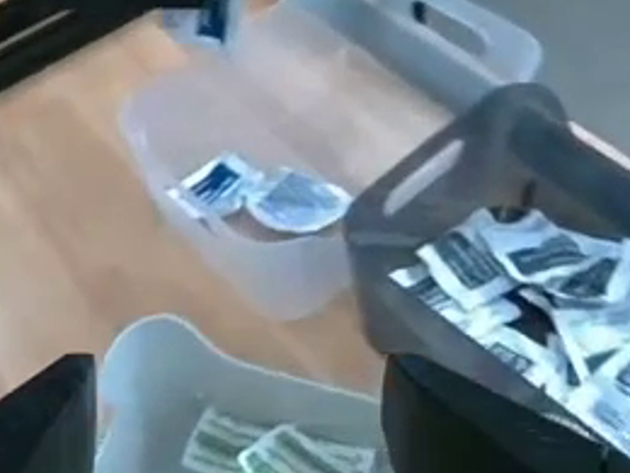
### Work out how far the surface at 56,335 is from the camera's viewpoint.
Around 0.426 meters.

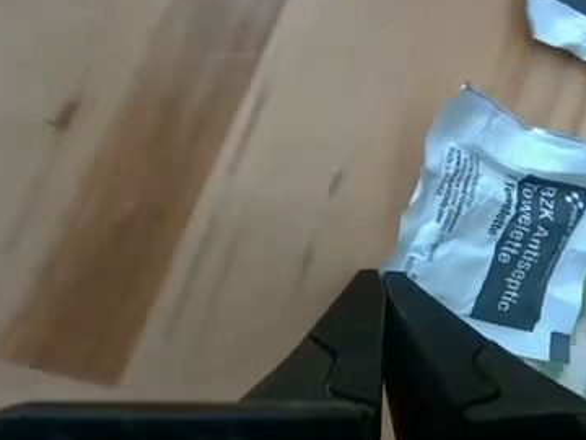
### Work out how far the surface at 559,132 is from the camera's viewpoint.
Around 0.113 meters.

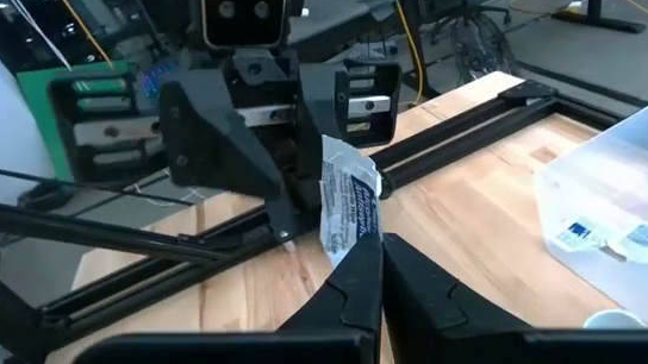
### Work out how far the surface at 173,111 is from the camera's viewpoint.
Around 0.174 meters.

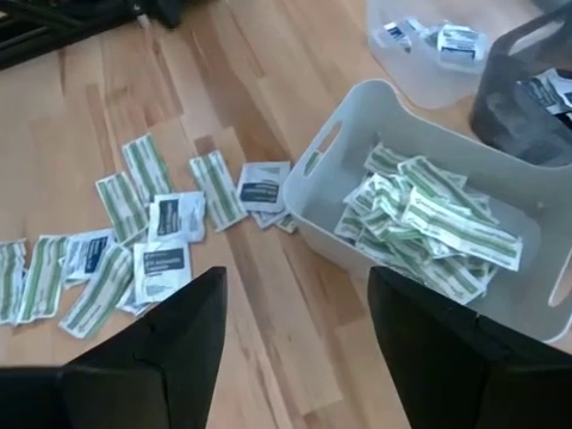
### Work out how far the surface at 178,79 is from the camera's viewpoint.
Around 0.451 meters.

